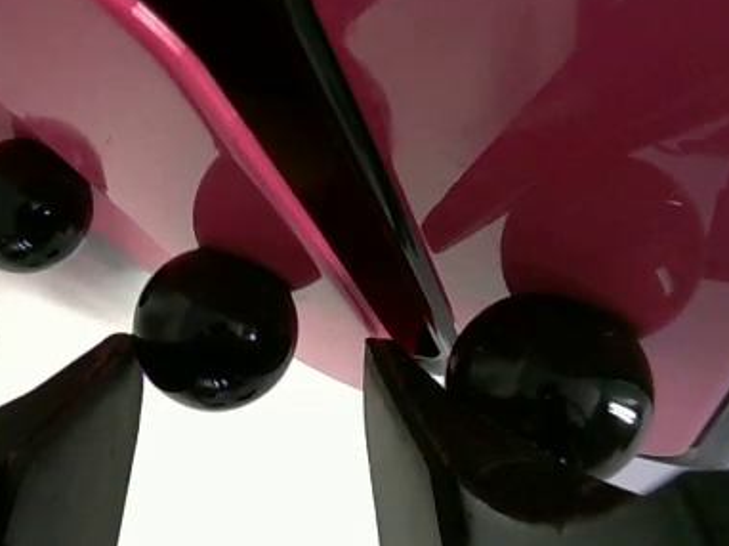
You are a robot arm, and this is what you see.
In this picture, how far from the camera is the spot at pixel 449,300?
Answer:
I'd say 0.142 meters.
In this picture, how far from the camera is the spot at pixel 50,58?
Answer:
I'd say 0.098 meters.
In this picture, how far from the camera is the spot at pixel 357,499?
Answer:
I'd say 0.584 meters.
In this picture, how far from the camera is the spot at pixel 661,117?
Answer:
I'd say 0.078 meters.
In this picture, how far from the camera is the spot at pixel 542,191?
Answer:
I'd say 0.097 meters.
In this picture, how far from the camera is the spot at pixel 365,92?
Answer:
I'd say 0.092 meters.
